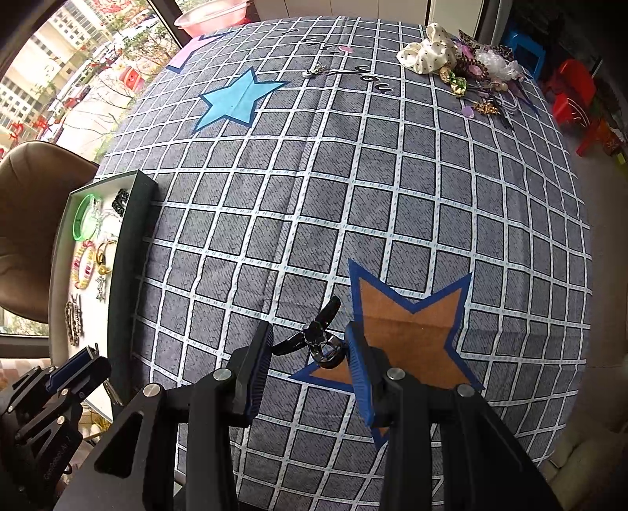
larger camera distance the black hair clip seen at (314, 334) or the surface at (477, 341):
the surface at (477, 341)
lens-to-orange star seen at (412, 326) distance:
7 in
the surface at (465, 257) depth from viewpoint:
7 in
sensor-to-surface at (265, 449) distance:
7 in
closest to lens, the surface at (325, 444) or the surface at (380, 113):
the surface at (325, 444)
the surface at (387, 283) depth:
7 in
sensor-to-surface at (397, 217) distance:
7 in
the black hair clip seen at (314, 334) to the orange star seen at (412, 326) dist:
4 in
